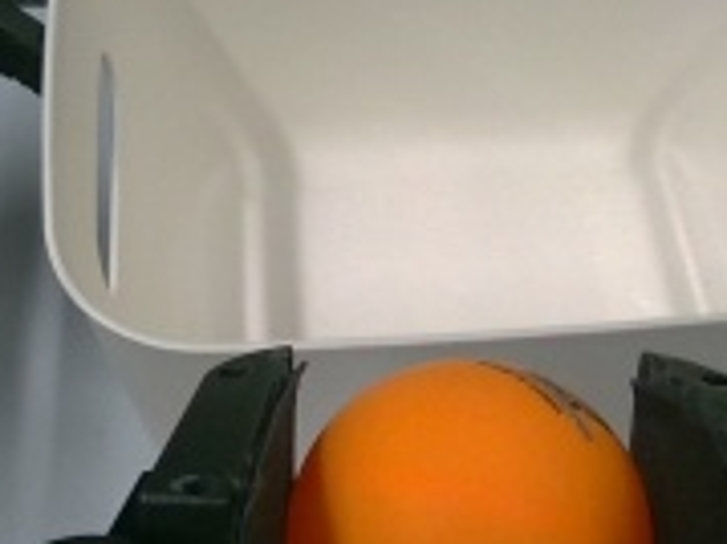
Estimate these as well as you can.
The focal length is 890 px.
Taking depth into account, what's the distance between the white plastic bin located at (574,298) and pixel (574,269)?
1.4 cm

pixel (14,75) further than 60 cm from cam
no

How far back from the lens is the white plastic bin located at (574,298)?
37.0 cm

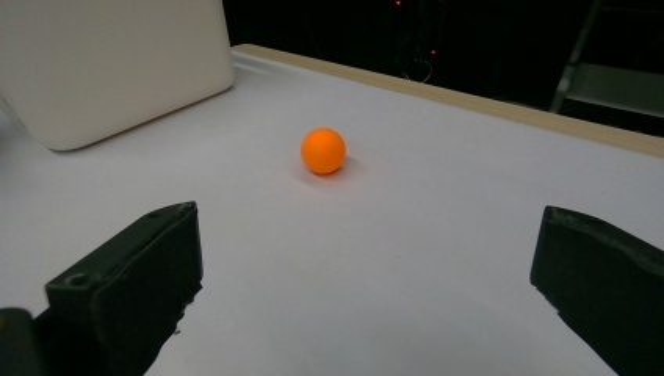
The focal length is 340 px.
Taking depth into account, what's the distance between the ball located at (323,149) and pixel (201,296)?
14.6 cm

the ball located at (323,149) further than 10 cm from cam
yes

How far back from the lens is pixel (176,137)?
37.7 cm

